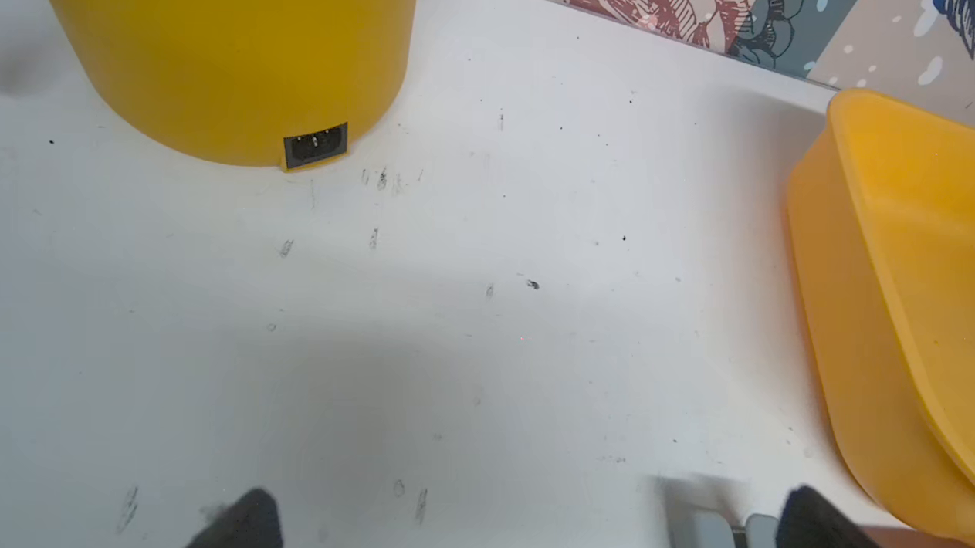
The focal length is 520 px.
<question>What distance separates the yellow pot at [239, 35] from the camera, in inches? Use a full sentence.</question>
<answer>The estimated depth of the yellow pot at [239, 35] from the camera is 8in.</answer>
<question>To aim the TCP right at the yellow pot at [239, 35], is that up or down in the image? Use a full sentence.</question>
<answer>Judging by the wrist camera, the tool tip reaches alignment with the yellow pot at [239, 35] by moving up.</answer>
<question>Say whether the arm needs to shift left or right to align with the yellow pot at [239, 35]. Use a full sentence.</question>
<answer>From the hand's current position, the yellow pot at [239, 35] is to the left.</answer>
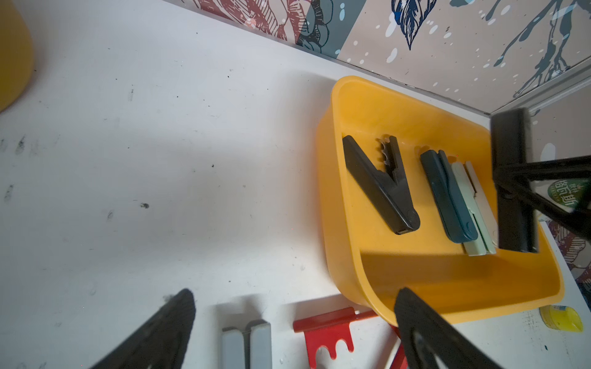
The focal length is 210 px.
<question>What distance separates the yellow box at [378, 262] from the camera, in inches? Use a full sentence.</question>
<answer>The estimated depth of the yellow box at [378, 262] from the camera is 10in.</answer>
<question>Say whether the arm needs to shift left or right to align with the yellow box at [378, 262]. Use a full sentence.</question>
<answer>From the hand's current position, the yellow box at [378, 262] is to the right.</answer>
